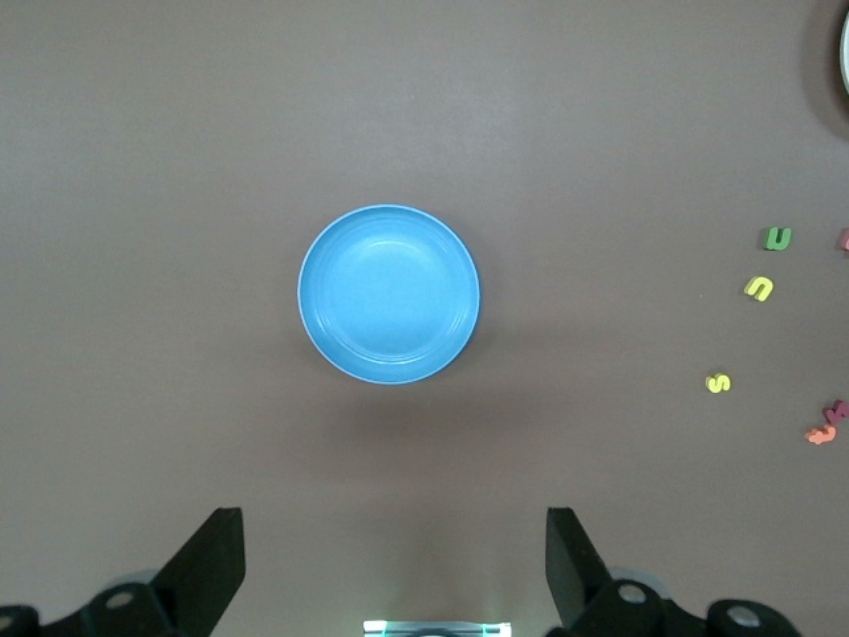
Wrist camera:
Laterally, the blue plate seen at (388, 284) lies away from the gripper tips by 0.035 metres left.
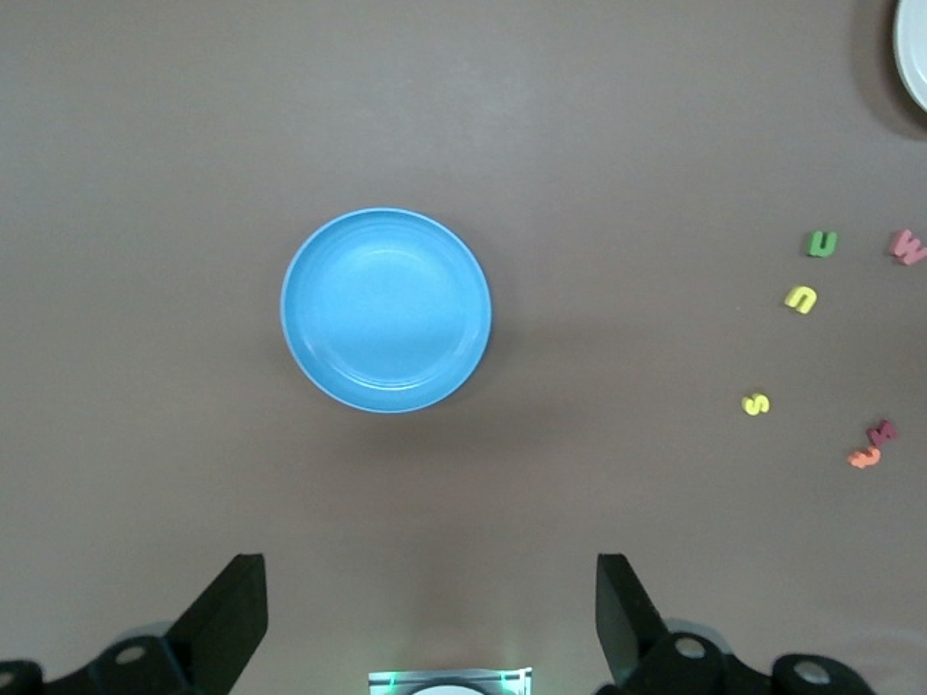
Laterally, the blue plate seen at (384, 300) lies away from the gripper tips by 0.071 metres left.
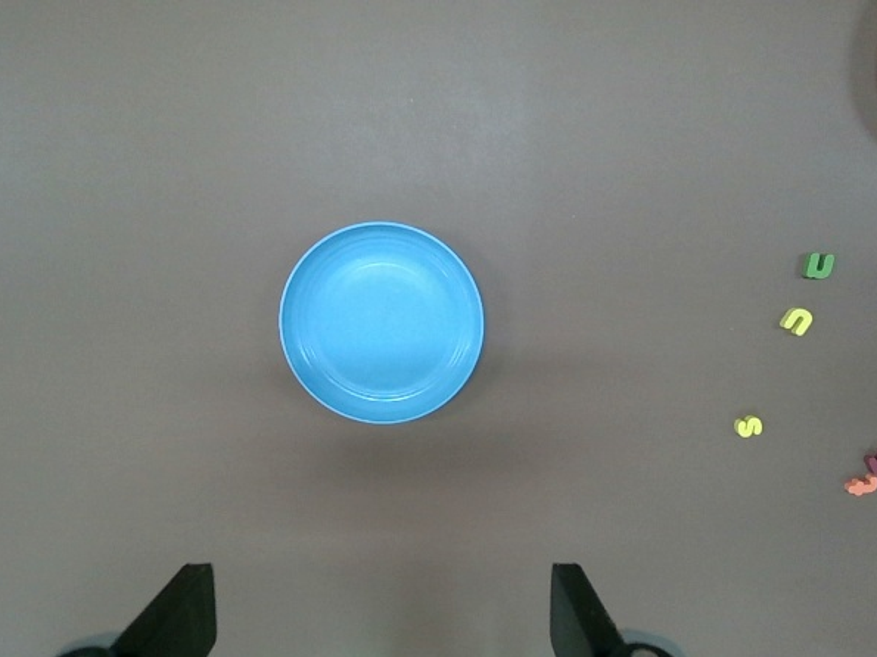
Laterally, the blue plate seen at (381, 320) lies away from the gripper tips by 0.029 metres left.
